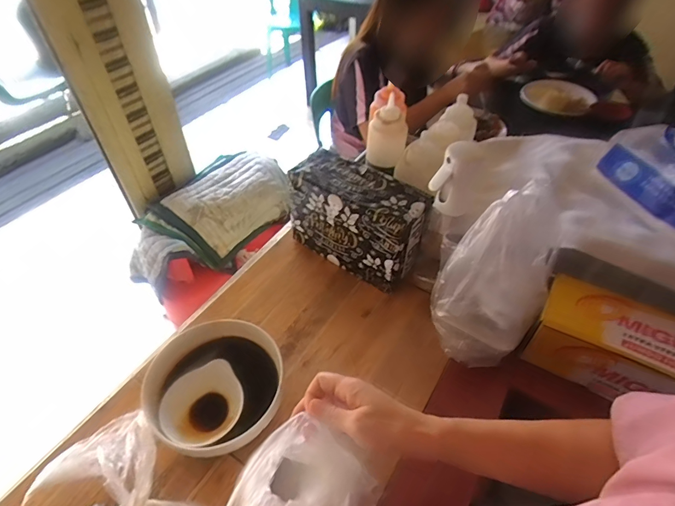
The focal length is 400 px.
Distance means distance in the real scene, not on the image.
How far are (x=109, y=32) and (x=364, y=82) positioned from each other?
656mm

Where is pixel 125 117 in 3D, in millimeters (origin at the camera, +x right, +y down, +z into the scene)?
(-591, -379, 1115)

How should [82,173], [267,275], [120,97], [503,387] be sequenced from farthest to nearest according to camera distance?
[82,173], [120,97], [267,275], [503,387]

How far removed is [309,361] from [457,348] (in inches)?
9.03

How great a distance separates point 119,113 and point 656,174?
1.209 meters

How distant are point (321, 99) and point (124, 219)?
1204 millimetres

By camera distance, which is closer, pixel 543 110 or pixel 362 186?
pixel 362 186

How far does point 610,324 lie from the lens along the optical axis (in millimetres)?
553

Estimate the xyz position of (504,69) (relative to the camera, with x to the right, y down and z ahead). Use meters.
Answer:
(0.583, -0.642, 1.396)

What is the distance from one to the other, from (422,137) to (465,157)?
177 mm

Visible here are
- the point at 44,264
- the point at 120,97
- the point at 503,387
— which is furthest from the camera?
the point at 44,264

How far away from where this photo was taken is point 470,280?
55.3 cm

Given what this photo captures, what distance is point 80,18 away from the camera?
912 millimetres

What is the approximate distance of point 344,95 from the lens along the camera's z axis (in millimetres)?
1246

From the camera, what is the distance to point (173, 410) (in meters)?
0.514

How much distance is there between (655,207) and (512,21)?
212.4 cm

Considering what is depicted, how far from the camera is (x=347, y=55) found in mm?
1263

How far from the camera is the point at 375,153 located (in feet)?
2.463

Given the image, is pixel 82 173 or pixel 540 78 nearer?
pixel 540 78

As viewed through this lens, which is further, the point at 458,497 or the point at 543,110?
the point at 543,110

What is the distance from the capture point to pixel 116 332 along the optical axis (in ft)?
6.750

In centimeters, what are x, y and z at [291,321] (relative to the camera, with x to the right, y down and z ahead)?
(-8.0, 11.8, 69.2)

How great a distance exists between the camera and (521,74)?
1.373m
